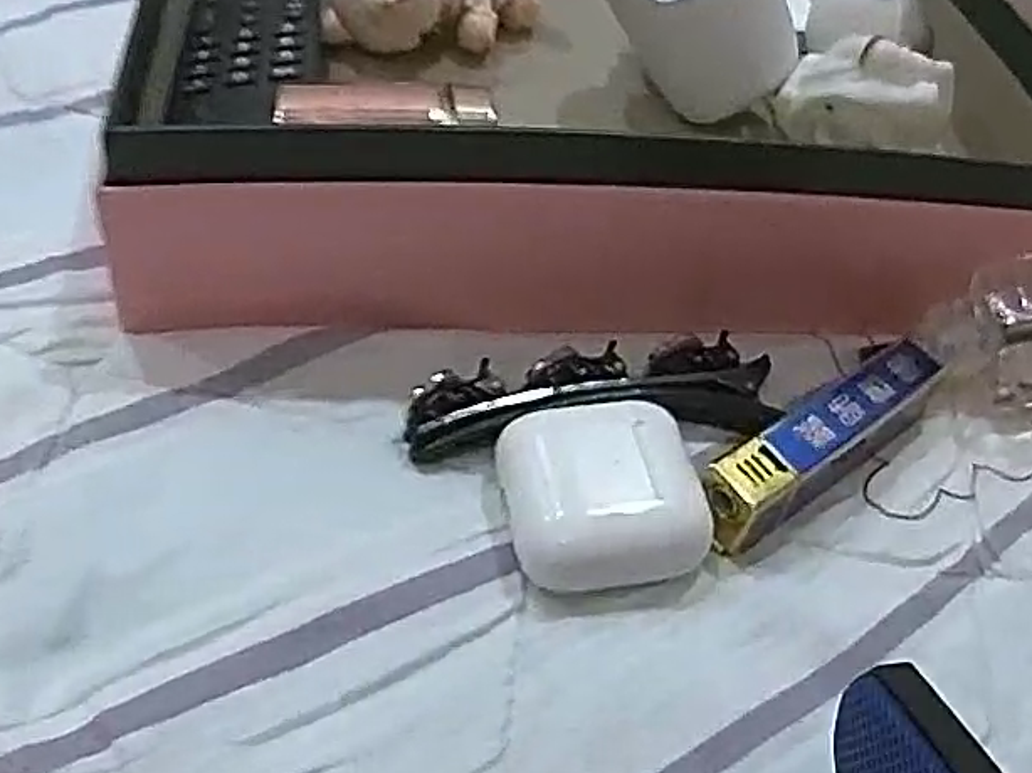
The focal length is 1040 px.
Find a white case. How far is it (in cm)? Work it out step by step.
Pixel: (604, 503)
Endpoints: (509, 520), (698, 474)
Size in the image = sqrt((698 - 509)^2 + (520 - 474)^2) = 195 px
True size: about 4.1 cm
Depth = focal length * true size / size in the image = 1040 * 4.1 / 195 = 21.9 cm
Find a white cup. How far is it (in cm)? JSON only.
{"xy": [710, 36], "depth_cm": 28.8}
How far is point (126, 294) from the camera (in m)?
0.241
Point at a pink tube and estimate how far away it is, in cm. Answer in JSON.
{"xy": [382, 103], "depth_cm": 23.6}
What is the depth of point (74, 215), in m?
0.274
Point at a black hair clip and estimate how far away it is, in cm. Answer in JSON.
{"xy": [592, 380], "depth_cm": 23.6}
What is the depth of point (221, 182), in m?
0.220
